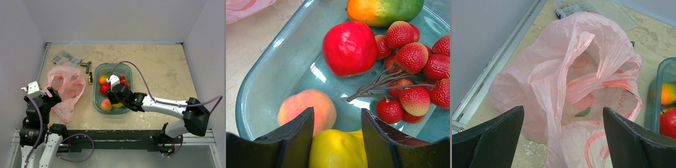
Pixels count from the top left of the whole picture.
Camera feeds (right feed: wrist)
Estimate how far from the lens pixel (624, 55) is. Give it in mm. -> About 259 mm
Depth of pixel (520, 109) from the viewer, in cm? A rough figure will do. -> About 14 cm
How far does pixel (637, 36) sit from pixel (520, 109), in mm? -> About 552 mm
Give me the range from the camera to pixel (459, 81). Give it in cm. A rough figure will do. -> About 38 cm
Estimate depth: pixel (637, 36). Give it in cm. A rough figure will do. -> About 55 cm
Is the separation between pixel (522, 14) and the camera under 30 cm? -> Nope
